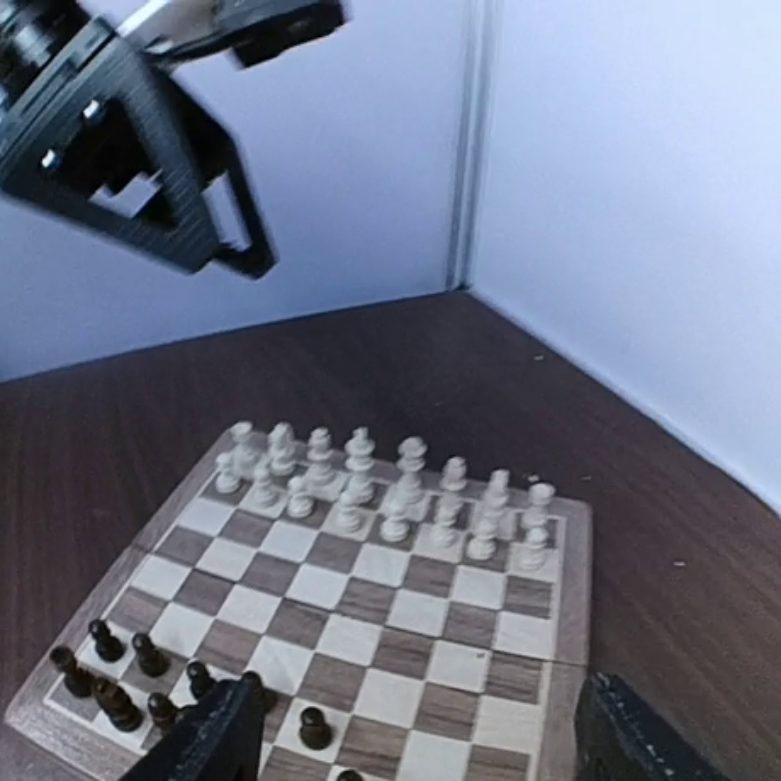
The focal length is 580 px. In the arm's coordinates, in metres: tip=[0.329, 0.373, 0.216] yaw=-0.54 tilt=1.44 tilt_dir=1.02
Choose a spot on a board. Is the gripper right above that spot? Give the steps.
Board: at (442, 661)
Going straight down, the gripper lands: below the image
Error right in the image ~ 0.027 m
Error up in the image ~ 0.124 m
Image right, in the arm's axes = (cos(yaw), sin(yaw)) = (cos(-0.54), sin(-0.54)) = (0.858, -0.514)
Image up, in the arm's axes = (-sin(yaw), cos(yaw)) = (0.514, 0.858)
Move = error right * image right + error up * image up = 0.027 * (0.858, -0.514) + 0.124 * (0.514, 0.858) = (0.087, 0.093) m
Goal = tip + move = (0.329, 0.373) + (0.087, 0.093) = (0.416, 0.466) m
Length of the move = sqrt(0.087**2 + 0.093**2) = 0.127 m
Lined up (within 0.02 m)? 0.127 >= 0.02, so no
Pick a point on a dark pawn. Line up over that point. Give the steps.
Dark pawn: at (109, 649)
Going straight down, the gripper lands: below the image
Error right in the image ~ -0.154 m
Error up in the image ~ 0.105 m
Image right, in the arm's axes = (cos(yaw), sin(yaw)) = (cos(-0.54), sin(-0.54)) = (0.858, -0.514)
Image up, in the arm's axes = (-sin(yaw), cos(yaw)) = (0.514, 0.858)
Move = error right * image right + error up * image up = -0.154 * (0.858, -0.514) + 0.105 * (0.514, 0.858) = (-0.078, 0.169) m
Goal = tip + move = (0.329, 0.373) + (-0.078, 0.169) = (0.251, 0.542) m
Length of the move = sqrt((-0.078)**2 + 0.169**2) = 0.186 m
Lined up to begin with (within 0.02 m)? 0.186 >= 0.02, so no
